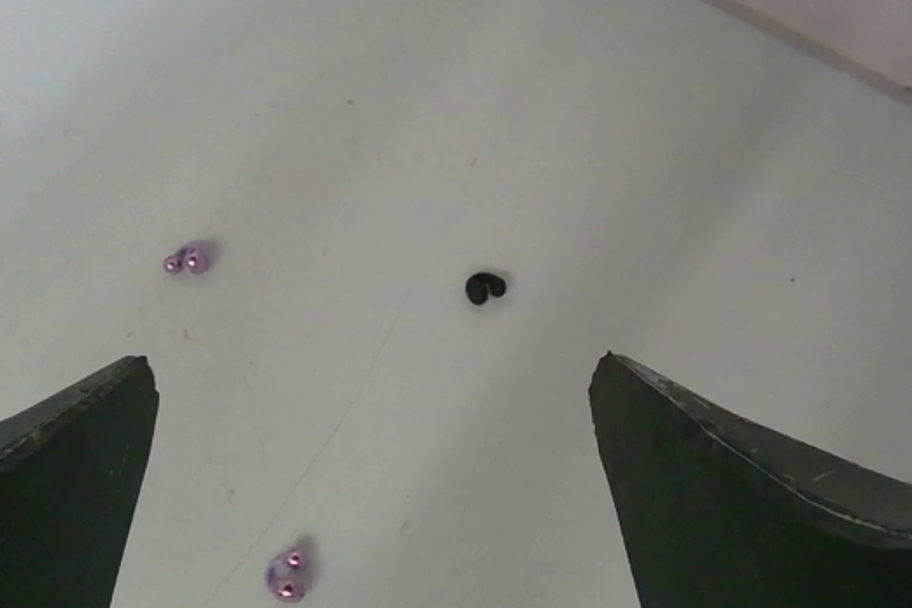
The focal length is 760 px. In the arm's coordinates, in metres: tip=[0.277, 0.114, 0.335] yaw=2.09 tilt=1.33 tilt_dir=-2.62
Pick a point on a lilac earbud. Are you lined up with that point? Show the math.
Lilac earbud: at (289, 579)
Spot straight below the gripper: (383, 552)
Gap right in the image ≈ -0.053 m
Gap up in the image ≈ -0.015 m
Image right, in the arm's axes = (cos(yaw), sin(yaw)) = (cos(2.09), sin(2.09)) = (-0.496, 0.868)
Image up, in the arm's axes = (-sin(yaw), cos(yaw)) = (-0.868, -0.496)
Move = gap right × image right + gap up × image up = -0.053 × (-0.496, 0.868) + (-0.015) × (-0.868, -0.496) = (0.039, -0.039) m
New position = tip + move = (0.277, 0.114) + (0.039, -0.039) = (0.316, 0.075) m
Length of the move = √(0.039² + (-0.039)²) = 0.055 m
Lined up (within 0.02 m)? 0.055 ≥ 0.02, so no
